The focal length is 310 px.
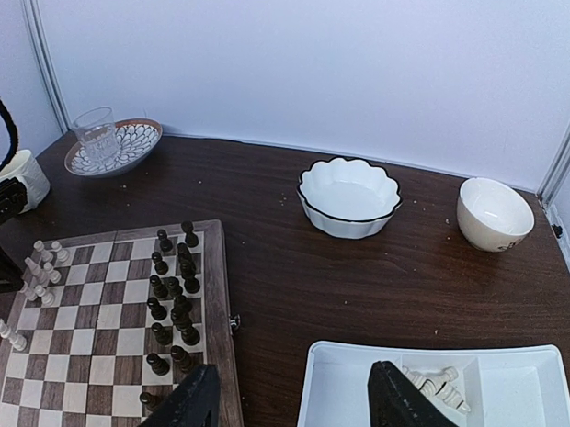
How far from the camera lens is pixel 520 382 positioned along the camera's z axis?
23.2 centimetres

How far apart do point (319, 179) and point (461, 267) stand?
234 millimetres

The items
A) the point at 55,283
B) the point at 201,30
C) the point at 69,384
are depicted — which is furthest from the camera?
the point at 201,30

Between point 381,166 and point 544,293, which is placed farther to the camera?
point 381,166

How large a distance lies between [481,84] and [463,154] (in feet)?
0.465

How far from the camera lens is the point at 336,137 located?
0.566 meters

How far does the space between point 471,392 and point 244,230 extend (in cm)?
32.8

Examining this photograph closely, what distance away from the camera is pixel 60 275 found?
31.1cm

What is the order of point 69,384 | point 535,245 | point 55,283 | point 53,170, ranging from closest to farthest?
point 69,384, point 55,283, point 535,245, point 53,170

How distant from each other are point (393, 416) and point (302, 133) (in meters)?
0.548

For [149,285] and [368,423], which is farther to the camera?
[149,285]

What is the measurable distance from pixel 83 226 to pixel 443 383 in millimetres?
515

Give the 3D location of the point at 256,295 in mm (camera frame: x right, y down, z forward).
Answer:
(-31, 90, 336)

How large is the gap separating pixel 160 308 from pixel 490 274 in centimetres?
39.9

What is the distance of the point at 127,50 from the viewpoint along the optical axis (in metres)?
0.536

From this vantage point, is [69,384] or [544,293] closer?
[69,384]

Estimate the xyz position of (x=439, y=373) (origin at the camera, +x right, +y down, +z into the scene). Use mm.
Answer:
(149, 154, 248)

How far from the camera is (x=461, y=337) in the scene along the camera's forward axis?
28.6cm

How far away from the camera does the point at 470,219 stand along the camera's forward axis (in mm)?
343

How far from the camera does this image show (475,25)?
0.362 meters

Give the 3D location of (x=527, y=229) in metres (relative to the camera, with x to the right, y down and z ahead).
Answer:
(0.319, 0.021, 0.325)

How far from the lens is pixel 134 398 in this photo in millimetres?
221

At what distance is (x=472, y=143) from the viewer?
49.4 centimetres
